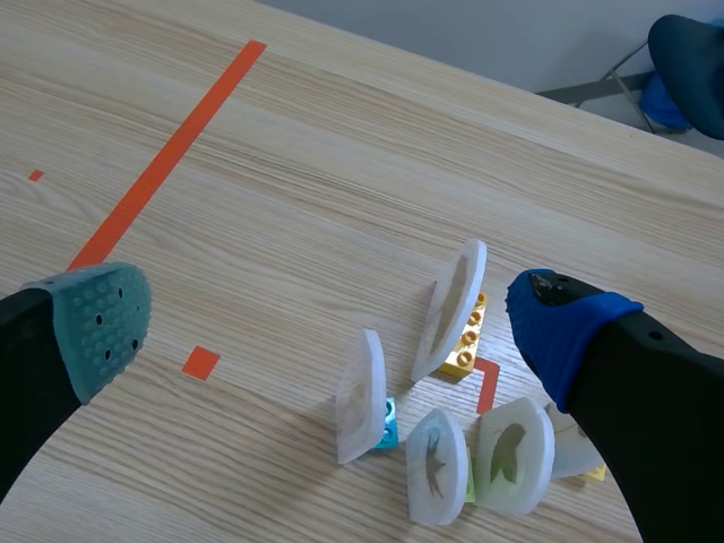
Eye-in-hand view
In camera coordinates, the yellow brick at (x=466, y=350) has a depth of 321 millimeters.
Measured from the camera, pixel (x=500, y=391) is 331 millimeters away.
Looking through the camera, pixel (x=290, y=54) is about 467 millimeters away.
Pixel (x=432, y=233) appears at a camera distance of 388 millimeters.
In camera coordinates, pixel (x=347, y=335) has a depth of 336 millimeters.
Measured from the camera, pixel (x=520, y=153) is 445 millimeters away.
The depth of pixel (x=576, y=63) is 1289 millimeters.
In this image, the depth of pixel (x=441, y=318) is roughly 293 millimeters.
